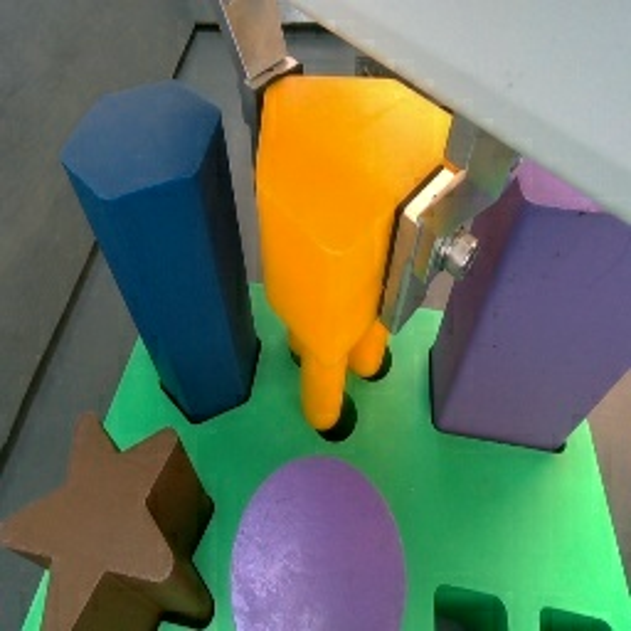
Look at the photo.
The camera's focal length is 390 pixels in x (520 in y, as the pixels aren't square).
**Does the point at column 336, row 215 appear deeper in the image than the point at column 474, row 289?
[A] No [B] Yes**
[A]

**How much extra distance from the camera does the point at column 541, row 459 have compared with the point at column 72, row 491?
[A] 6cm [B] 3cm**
[A]

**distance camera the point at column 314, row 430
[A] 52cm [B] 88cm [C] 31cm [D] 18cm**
[D]

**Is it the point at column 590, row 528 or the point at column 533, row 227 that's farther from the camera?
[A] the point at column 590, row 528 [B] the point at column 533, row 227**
[A]

